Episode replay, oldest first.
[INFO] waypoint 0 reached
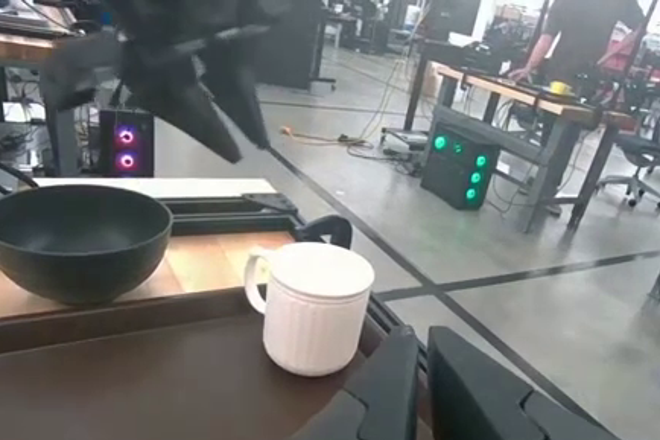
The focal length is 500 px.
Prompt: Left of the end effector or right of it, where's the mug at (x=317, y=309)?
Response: left

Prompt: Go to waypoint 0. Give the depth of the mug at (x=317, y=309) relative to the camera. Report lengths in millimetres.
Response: 386 mm

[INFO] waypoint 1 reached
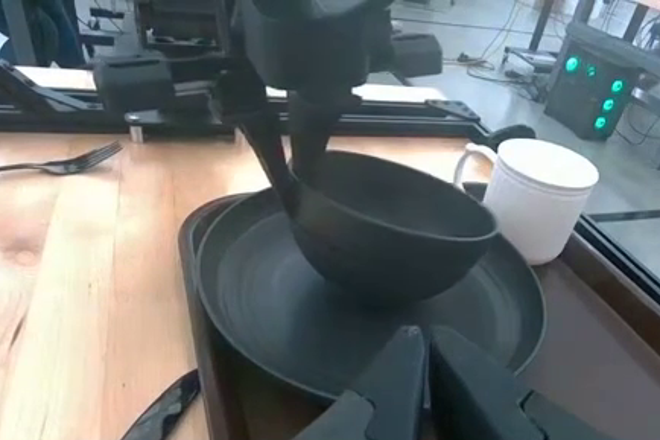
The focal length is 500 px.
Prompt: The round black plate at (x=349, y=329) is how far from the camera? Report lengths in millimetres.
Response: 349 mm

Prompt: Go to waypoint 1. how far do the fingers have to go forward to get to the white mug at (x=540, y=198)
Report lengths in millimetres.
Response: 302 mm

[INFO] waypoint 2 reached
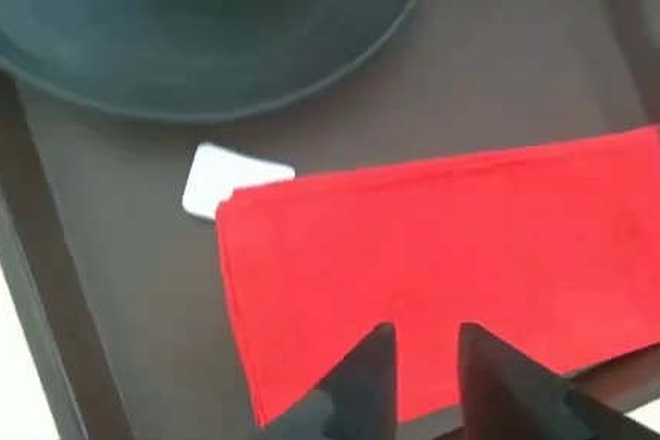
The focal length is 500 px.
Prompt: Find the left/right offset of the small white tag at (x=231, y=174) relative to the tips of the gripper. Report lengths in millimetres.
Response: left 83 mm

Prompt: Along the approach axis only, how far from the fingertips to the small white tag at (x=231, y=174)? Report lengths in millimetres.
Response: 151 mm

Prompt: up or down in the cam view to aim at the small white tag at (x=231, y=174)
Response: up

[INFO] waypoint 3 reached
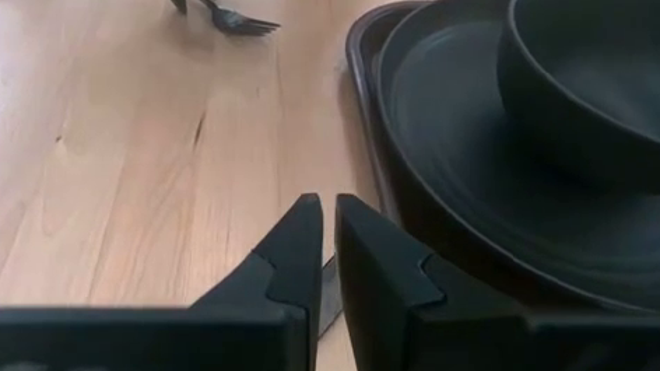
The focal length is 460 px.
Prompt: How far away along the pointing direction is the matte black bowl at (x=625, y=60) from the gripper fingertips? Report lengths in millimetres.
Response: 188 mm

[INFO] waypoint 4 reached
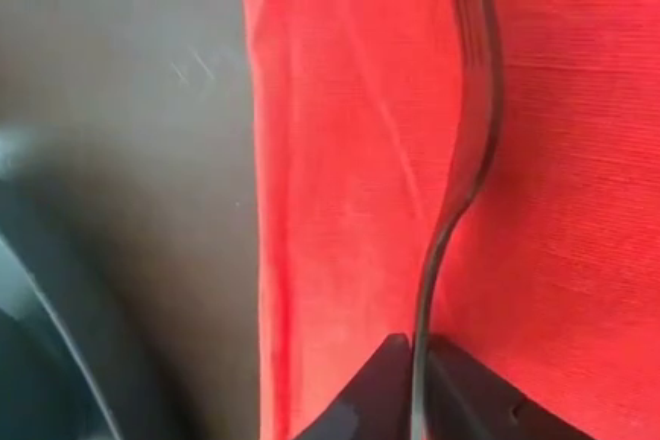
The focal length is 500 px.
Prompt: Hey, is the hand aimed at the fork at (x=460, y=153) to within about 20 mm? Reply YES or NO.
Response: NO

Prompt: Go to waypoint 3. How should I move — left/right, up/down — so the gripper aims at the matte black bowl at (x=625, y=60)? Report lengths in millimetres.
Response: right 199 mm, up 6 mm

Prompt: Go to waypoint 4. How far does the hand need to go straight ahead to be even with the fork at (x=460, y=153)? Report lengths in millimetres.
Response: 5 mm

